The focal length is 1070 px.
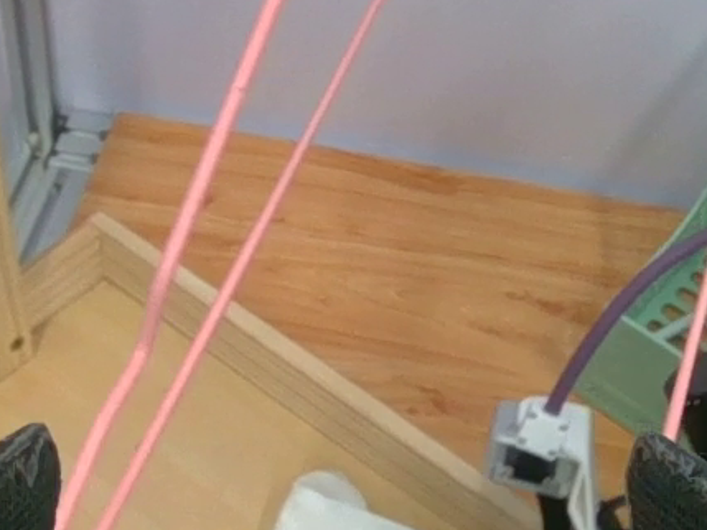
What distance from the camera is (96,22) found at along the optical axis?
0.855m

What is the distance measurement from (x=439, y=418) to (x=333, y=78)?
0.297 m

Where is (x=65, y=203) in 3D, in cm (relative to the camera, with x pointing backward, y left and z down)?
(-85.4, 23.0, -4.8)

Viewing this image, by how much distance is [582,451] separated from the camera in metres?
0.467

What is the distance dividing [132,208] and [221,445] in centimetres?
23.2

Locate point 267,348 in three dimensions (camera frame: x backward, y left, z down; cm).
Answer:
(-69.2, 5.6, 5.4)

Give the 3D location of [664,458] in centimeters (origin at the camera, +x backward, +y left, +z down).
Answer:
(-13.3, -3.9, 2.4)

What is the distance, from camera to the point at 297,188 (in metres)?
0.869

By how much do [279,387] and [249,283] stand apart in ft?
0.378

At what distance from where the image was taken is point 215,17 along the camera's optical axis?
0.839 metres

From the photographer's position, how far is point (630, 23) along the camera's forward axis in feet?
2.626

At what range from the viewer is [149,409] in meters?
0.698

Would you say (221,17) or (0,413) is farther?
(221,17)

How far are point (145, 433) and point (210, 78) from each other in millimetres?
354

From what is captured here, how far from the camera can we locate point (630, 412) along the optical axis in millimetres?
734

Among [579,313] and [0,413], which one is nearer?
[0,413]

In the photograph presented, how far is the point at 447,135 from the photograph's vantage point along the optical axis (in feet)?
2.928

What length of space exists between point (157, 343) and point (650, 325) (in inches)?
14.37

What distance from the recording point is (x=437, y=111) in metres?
0.878

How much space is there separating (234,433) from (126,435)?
7.0cm
